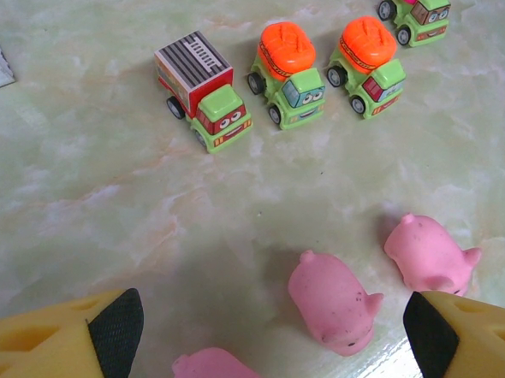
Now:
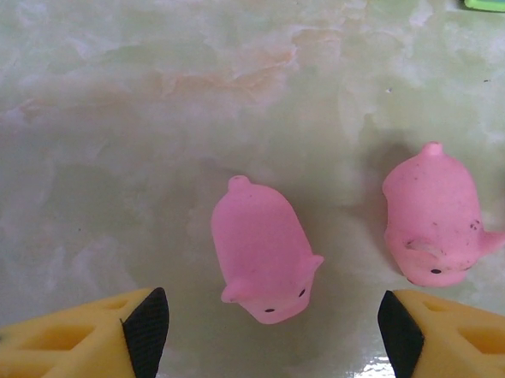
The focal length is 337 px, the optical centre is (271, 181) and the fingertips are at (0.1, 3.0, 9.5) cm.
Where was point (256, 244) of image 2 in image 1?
out of view
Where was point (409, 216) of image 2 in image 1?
[315, 316]
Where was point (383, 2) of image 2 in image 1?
[224, 150]
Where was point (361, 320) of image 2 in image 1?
out of view
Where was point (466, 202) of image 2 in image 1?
[346, 283]
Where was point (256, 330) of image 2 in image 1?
out of view
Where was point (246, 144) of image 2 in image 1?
[172, 314]
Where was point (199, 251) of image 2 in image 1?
out of view
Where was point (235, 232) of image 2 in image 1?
out of view
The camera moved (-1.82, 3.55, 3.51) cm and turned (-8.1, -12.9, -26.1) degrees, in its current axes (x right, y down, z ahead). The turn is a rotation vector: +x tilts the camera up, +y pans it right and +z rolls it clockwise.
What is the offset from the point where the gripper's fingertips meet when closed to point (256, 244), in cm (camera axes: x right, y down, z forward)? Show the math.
Match in image 1: out of view, so can't triangulate
Estimated depth ~ 10.6 cm
Right of the camera = (x - centre x) * depth / focal length = (256 - 271) * 10.6 / 337 = -0.5 cm
Down from the camera = (y - centre y) * depth / focal length = (244 - 181) * 10.6 / 337 = 2.0 cm
Offset = (right, down, depth) - fingertips = (-0.5, 2.0, 10.6) - (0.1, 3.0, 9.5) = (-0.6, -1.0, 1.1) cm
Would the fingertips close on that exact spot? maybe
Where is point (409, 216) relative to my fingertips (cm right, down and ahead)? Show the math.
Match in image 1: (315, 316)
Lens distortion: small
With the camera's turn undone = (315, 316) rotated by (8.1, 12.9, 26.1) degrees = (335, 291)
Disparity in y = 291 - 216 = 75 px
Pixels from centre = 291 - 181 = 110 px
Depth = (focal length * move down - pixels from centre * move ahead) / disparity = (337 * 3.55 - 110 * 3.51) / 75 = (1196.35 - 386.1) / 75 = 810.25 / 75 = 10.8 cm
Right of the camera = (x - centre x) * depth / focal length = (409 - 271) * 10.8 / 337 = 4.4 cm
Down from the camera = (y - centre y) * depth / focal length = (216 - 181) * 10.8 / 337 = 1.1 cm
Offset = (right, down, depth) - fingertips = (4.4, 1.1, 10.8) - (0.1, 3.0, 9.5) = (4.3, -1.9, 1.3) cm
Would the fingertips close on that exact spot? no
